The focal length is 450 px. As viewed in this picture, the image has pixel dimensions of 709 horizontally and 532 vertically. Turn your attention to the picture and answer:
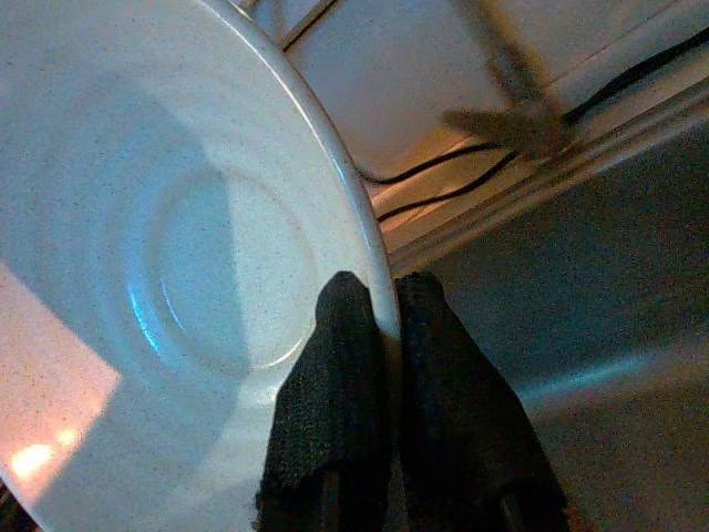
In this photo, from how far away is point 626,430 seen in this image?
0.32 meters

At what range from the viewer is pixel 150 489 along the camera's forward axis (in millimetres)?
149

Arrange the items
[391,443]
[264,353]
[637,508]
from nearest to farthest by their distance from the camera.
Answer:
1. [391,443]
2. [264,353]
3. [637,508]

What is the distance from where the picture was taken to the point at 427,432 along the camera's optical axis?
0.06 metres

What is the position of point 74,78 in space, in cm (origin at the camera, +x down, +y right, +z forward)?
(-5.1, -7.8, 12.3)

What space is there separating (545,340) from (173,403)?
29.7 centimetres

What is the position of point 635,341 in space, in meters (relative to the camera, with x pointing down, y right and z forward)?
(0.062, 0.215, 0.333)

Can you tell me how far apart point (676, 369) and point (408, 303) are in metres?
0.34

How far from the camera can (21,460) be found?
0.504 ft

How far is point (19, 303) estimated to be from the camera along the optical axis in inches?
6.22

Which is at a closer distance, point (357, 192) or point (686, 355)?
point (357, 192)

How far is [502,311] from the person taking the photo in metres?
0.35

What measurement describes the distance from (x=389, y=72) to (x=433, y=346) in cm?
34.5

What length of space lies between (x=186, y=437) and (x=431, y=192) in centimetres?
31.4

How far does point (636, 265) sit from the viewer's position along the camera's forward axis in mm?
306

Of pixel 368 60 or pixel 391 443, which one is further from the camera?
pixel 368 60

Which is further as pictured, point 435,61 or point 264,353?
point 435,61

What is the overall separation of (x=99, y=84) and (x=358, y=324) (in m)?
0.11

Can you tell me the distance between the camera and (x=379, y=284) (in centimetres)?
7.6

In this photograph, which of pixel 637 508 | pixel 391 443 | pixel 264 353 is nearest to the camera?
pixel 391 443

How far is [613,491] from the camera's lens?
0.985 ft

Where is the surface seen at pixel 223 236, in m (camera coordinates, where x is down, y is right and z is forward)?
(-0.007, -0.040, 0.136)

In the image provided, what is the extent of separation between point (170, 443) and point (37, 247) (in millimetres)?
83
